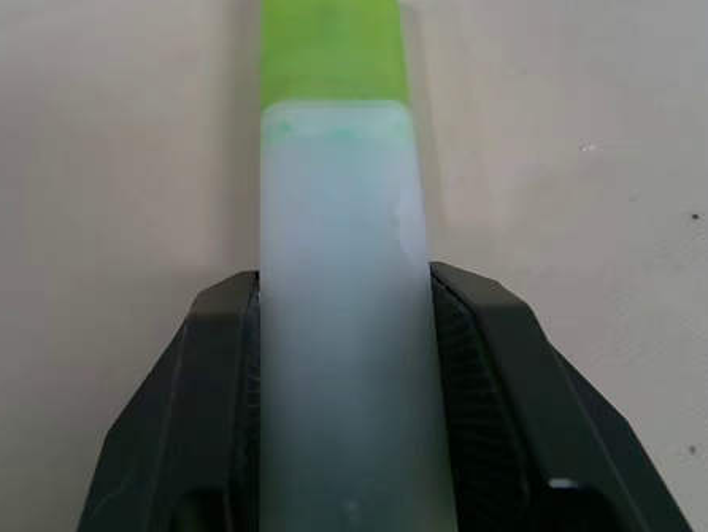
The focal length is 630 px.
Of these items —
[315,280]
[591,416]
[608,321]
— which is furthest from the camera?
[608,321]

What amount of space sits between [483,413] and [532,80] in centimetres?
8.4

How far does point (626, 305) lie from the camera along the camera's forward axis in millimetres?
112

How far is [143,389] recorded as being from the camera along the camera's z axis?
0.065 m

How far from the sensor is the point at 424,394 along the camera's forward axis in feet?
0.268

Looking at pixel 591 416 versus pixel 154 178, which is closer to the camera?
pixel 591 416

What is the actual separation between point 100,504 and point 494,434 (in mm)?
39

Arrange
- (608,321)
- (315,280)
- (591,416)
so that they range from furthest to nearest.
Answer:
1. (608,321)
2. (315,280)
3. (591,416)

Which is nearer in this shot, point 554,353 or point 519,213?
point 554,353

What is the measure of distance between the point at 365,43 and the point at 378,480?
0.067 meters

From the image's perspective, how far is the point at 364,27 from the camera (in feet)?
0.336

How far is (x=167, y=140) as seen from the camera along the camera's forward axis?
0.115 metres

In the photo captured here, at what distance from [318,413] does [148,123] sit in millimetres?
68

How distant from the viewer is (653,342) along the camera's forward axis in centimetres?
10.9

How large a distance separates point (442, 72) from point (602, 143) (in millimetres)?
34

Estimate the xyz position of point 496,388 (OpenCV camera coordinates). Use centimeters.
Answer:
(1.4, 1.3, 6.7)

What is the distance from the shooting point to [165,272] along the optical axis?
0.104 m

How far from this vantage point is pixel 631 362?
4.23 inches

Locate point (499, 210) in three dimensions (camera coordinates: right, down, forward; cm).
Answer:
(2.6, -1.0, 11.7)

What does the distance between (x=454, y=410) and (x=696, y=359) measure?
0.179ft

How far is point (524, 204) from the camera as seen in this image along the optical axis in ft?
0.386

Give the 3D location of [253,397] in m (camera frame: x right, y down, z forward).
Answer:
(-0.011, 0.015, 0.070)

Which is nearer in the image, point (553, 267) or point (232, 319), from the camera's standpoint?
point (232, 319)
